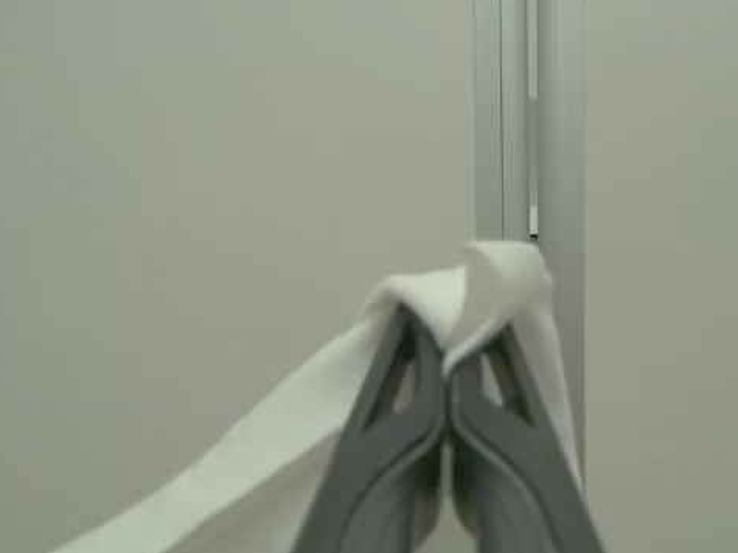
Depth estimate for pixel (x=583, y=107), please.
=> 522mm.
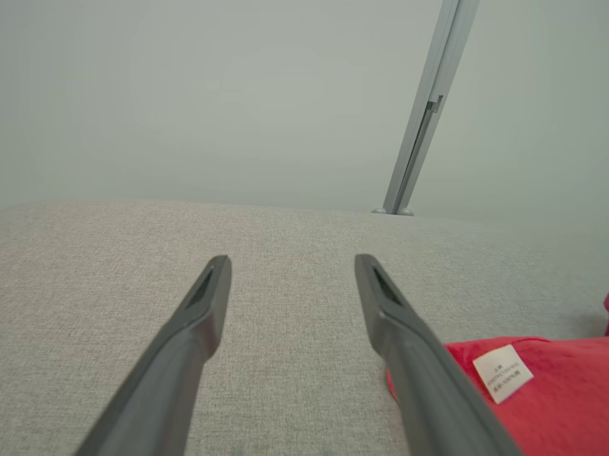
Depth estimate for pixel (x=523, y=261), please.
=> 366mm.
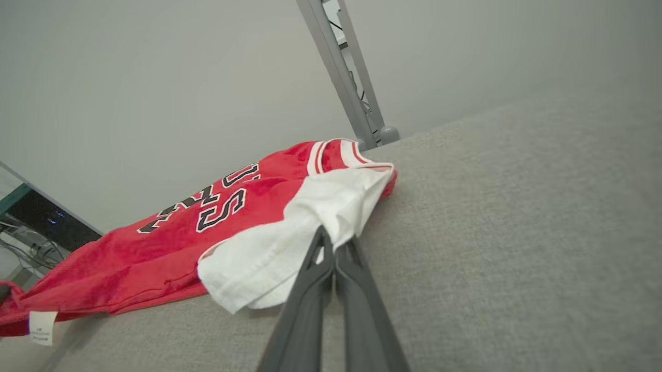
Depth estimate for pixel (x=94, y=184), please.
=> 768mm.
